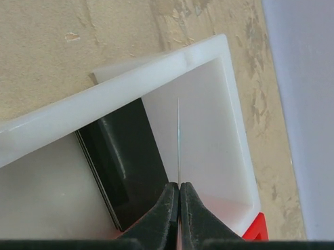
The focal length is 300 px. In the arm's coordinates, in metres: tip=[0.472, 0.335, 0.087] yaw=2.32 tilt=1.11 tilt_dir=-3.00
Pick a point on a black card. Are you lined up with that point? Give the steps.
Black card: at (123, 160)
Spot straight below the gripper: (104, 176)
Gap right in the picture: about 0.015 m
Gap up in the picture: about 0.010 m
Picture right, in the arm's axes = (cos(yaw), sin(yaw)) = (cos(2.32), sin(2.32)) = (-0.681, 0.732)
Picture up, in the arm's axes = (-sin(yaw), cos(yaw)) = (-0.732, -0.681)
Move = gap right * picture right + gap up * picture up = 0.015 * (-0.681, 0.732) + 0.010 * (-0.732, -0.681) = (-0.018, 0.004) m
Goal = tip + move = (0.472, 0.335) + (-0.018, 0.004) = (0.454, 0.339) m
Length of the move = sqrt((-0.018)^2 + 0.004^2) = 0.018 m
Lined up (within 0.02 m)? 0.018 < 0.02, so yes
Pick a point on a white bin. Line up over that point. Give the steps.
White bin: at (86, 107)
Spot straight below the gripper: (104, 176)
Gap right in the picture: about -0.055 m
Gap up in the picture: about 0.036 m
Picture right, in the arm's axes = (cos(yaw), sin(yaw)) = (cos(2.32), sin(2.32)) = (-0.681, 0.732)
Picture up, in the arm's axes = (-sin(yaw), cos(yaw)) = (-0.732, -0.681)
Move = gap right * picture right + gap up * picture up = -0.055 * (-0.681, 0.732) + 0.036 * (-0.732, -0.681) = (0.011, -0.065) m
Goal = tip + move = (0.472, 0.335) + (0.011, -0.065) = (0.483, 0.270) m
Length of the move = sqrt(0.011^2 + (-0.065)^2) = 0.066 m
Lined up to begin with (within 0.02 m)? 0.066 >= 0.02, so no
